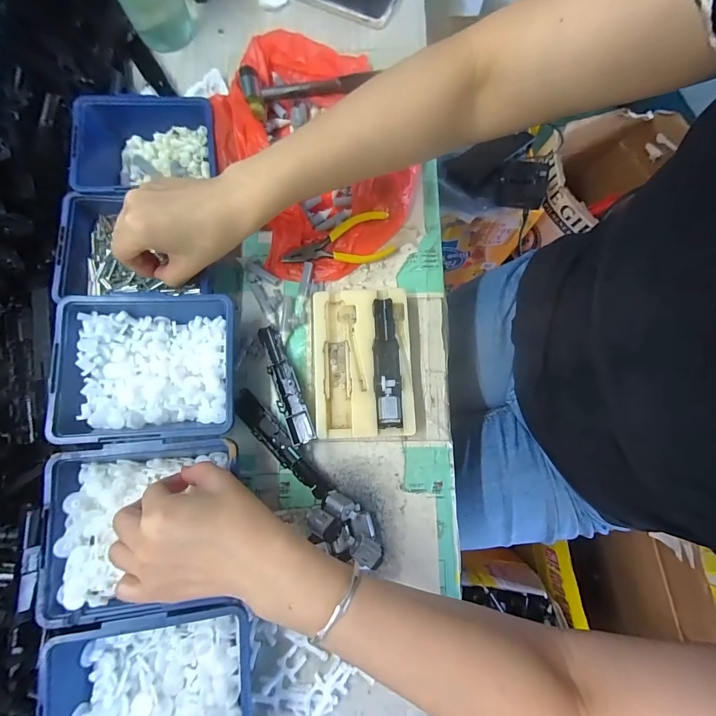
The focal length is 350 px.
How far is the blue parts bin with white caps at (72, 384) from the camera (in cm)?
31.2
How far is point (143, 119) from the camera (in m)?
0.329
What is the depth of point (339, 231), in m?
0.352
